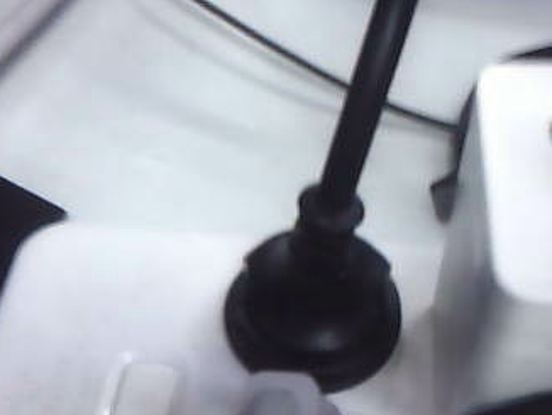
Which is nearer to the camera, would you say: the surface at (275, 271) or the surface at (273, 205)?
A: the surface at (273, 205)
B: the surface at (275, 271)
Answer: B
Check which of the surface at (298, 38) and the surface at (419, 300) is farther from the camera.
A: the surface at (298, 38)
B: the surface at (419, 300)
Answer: A
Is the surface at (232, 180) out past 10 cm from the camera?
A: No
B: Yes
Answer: B
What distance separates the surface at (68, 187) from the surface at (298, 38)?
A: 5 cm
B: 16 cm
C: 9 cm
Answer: C
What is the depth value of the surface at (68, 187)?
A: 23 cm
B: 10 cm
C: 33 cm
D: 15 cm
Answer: A
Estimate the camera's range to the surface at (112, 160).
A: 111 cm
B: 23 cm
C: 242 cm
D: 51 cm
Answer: B
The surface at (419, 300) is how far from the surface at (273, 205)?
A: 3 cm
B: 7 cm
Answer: B
